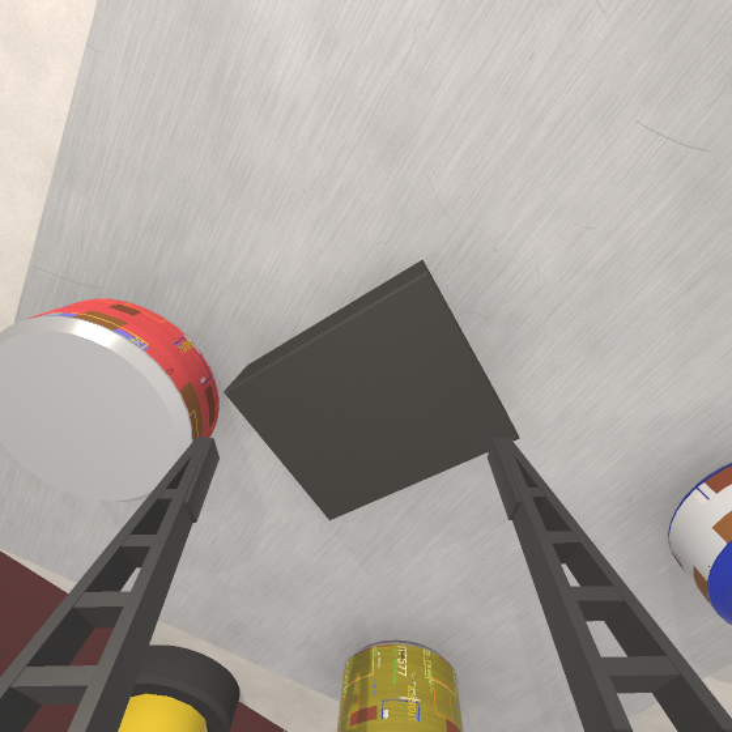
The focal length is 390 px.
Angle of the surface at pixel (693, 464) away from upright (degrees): 90
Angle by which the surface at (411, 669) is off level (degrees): 90
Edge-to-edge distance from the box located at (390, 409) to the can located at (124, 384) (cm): 1.5
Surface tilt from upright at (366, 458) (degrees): 90
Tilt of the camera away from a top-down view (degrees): 24
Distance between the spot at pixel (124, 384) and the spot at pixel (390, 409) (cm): 9.9
